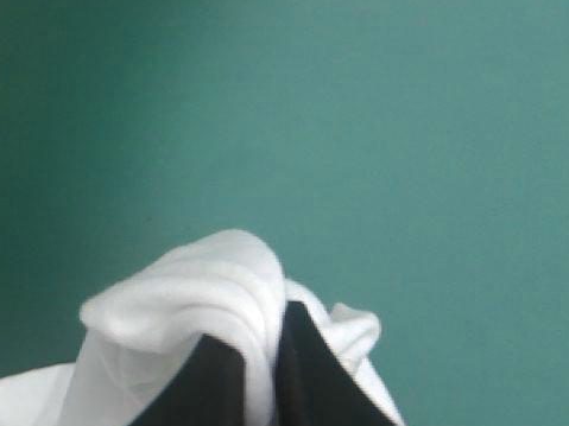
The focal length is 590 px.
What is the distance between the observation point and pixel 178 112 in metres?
0.241

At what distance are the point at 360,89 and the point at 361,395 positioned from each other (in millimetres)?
182

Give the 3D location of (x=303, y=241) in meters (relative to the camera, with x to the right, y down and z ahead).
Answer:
(0.008, 0.011, 0.235)

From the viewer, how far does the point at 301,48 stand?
25.0 centimetres

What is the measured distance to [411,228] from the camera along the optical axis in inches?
9.43

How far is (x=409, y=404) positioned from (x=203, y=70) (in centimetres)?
15.6

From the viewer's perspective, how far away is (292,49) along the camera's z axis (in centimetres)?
25.0

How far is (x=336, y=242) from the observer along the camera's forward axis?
0.775 feet

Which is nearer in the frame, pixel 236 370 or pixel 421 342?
pixel 236 370

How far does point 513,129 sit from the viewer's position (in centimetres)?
25.0

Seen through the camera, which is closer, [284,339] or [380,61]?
[284,339]

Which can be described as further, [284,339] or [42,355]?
[42,355]

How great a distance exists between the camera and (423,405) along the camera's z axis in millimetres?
228

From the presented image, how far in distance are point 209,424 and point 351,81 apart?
0.642ft

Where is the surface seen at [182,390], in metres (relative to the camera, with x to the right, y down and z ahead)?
(-0.015, 0.025, 0.084)

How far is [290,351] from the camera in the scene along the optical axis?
97 mm

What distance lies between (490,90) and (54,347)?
20.5 cm

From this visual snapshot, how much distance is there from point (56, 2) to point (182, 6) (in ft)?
0.176

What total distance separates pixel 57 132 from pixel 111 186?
1.27 inches

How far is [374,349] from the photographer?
0.754 ft

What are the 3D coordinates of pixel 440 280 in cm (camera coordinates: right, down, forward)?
(6.1, 2.6, 23.7)
